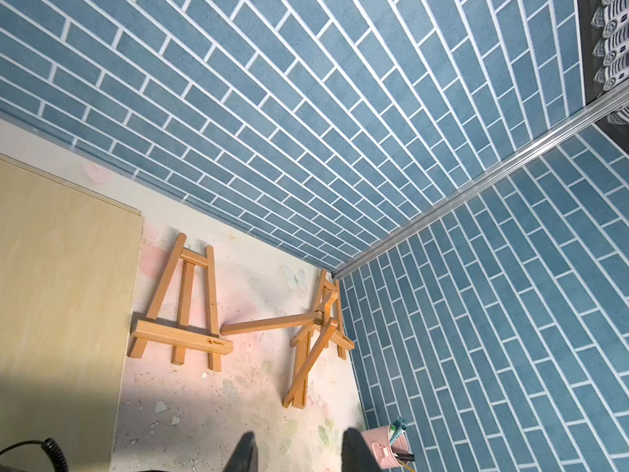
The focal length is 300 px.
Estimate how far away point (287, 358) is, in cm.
78.7
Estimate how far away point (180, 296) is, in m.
0.640
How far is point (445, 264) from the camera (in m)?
0.949
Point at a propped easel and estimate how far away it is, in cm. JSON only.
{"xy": [146, 331], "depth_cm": 51.7}
